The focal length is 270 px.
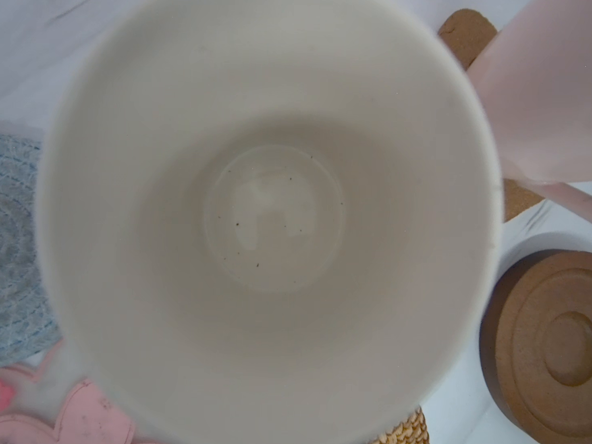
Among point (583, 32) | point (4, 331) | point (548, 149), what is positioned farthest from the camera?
point (4, 331)

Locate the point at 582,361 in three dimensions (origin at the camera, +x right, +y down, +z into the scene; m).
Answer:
(0.173, 0.079, 0.171)

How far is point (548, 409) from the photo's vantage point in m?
0.164

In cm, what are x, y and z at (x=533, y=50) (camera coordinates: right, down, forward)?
(8.7, -5.9, 9.9)

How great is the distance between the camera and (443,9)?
17.0cm

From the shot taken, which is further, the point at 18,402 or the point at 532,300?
the point at 532,300

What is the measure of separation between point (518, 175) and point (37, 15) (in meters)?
0.256

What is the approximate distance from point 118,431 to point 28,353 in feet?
0.185

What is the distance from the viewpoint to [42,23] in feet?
0.447

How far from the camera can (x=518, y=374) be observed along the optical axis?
0.161m

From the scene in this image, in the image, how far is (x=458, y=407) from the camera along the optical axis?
0.540 feet

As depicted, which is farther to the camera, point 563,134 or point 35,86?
point 35,86

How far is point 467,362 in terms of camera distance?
16.7cm

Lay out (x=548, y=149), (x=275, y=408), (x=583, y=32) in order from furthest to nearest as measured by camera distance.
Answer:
(x=548, y=149), (x=583, y=32), (x=275, y=408)

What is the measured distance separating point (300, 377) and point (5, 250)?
0.156 metres

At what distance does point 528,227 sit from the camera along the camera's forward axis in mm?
175

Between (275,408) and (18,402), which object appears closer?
(275,408)

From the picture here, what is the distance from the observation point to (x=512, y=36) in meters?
0.110

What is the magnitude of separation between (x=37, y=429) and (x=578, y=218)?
326 mm

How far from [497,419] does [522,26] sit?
195 mm

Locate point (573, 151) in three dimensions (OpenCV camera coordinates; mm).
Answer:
(103, -25, 102)

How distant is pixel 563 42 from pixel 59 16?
0.732ft

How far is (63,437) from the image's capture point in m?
0.133
